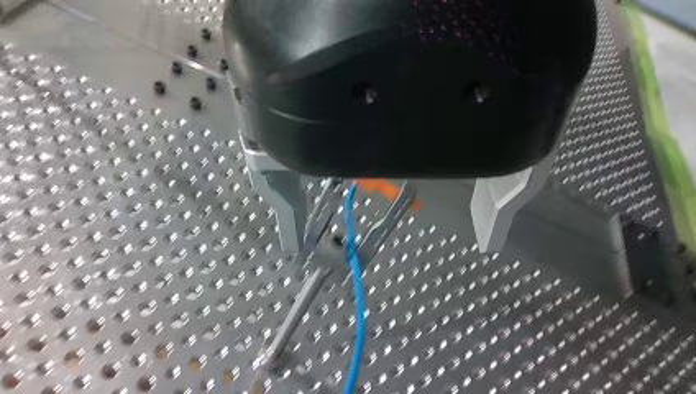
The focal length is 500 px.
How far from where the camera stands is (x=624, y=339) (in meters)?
0.419

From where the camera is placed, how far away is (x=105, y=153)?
0.352 m

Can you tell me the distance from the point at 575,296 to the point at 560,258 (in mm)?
38

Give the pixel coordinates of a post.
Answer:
(329, 247)

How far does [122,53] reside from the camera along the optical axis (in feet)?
1.364

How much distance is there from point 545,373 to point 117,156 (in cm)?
34.6

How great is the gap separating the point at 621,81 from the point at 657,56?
0.188 metres

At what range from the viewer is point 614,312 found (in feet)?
1.423

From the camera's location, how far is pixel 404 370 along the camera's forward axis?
330mm

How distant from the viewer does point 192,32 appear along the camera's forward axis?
1.523 feet

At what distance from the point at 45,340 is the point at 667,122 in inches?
30.52

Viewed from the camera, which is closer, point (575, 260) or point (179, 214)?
point (179, 214)

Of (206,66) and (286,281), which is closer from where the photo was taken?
(286,281)

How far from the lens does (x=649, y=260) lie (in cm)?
49.0

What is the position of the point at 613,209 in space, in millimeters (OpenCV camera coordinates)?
(276, 1, 530)

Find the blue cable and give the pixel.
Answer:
(357,288)

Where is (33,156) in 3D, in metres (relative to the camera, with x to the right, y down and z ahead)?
(-0.210, -0.034, 0.330)

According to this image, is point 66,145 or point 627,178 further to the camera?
point 627,178

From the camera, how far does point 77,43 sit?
406 mm
